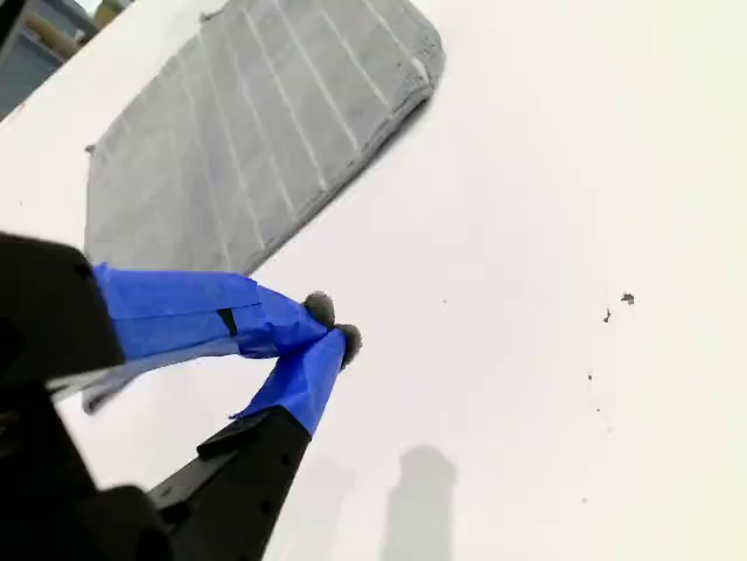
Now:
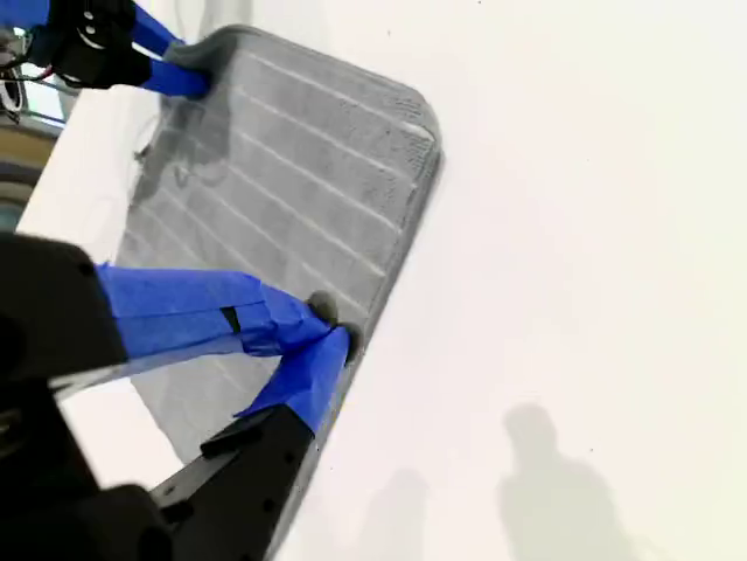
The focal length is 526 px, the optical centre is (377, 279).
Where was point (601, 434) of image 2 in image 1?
[464, 288]
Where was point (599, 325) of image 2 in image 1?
[506, 195]
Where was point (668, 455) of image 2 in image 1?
[512, 313]
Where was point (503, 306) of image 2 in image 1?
[433, 170]
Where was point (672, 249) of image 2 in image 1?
[597, 137]
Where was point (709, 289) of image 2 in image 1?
[613, 175]
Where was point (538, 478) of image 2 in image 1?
[393, 320]
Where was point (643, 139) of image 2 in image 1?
[615, 43]
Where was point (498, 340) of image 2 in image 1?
[416, 198]
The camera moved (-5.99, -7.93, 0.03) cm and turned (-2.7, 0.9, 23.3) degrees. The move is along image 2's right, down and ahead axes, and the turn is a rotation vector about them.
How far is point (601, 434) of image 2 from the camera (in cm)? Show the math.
Match in image 1: (464, 288)
Lens distortion: small
With the camera's turn undone = (464, 288) rotated by (2.7, -0.9, -23.3) degrees = (447, 230)
Parallax in y = 230 − 434 = -204 px
Pixels from centre = 230 − 279 = -49 px
Depth = (focal length × move down − pixels from centre × move ahead) ÷ parallax = (526 × (-7.93) − (-49) × 0.03) ÷ (-204) = (-4171.18 − (-1.47)) ÷ (-204) = -4169.71 ÷ (-204) = 20.4 cm
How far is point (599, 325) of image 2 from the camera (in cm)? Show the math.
Match in image 1: (506, 195)
Lens distortion: small
With the camera's turn undone = (506, 195) rotated by (2.7, -0.9, -23.3) degrees = (450, 127)
Parallax in y = 127 − 325 = -198 px
Pixels from centre = 127 − 279 = -152 px
Depth = (focal length × move down − pixels from centre × move ahead) ÷ parallax = (526 × (-7.93) − (-152) × 0.03) ÷ (-198) = (-4171.18 − (-4.56)) ÷ (-198) = -4166.62 ÷ (-198) = 21.0 cm
